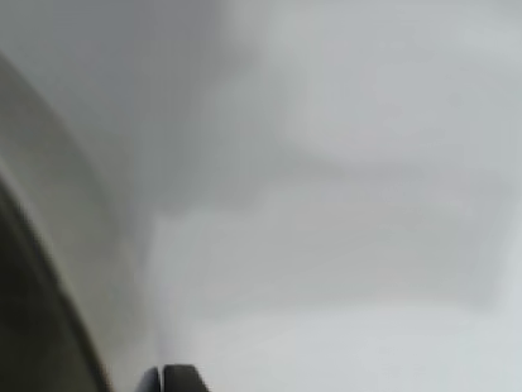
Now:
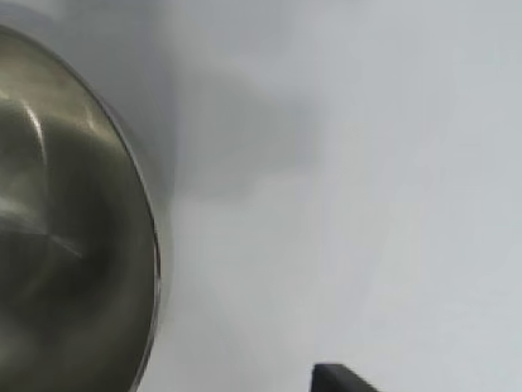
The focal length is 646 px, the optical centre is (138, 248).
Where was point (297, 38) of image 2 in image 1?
out of view
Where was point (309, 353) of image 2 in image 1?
out of view
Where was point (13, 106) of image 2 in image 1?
out of view
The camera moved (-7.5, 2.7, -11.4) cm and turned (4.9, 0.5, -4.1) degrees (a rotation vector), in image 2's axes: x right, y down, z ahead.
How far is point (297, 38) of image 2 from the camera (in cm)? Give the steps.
In image 1: out of view, so can't triangulate
Depth: about 31.4 cm
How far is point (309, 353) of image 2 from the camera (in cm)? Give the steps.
In image 1: out of view, so can't triangulate
Depth: about 32.2 cm
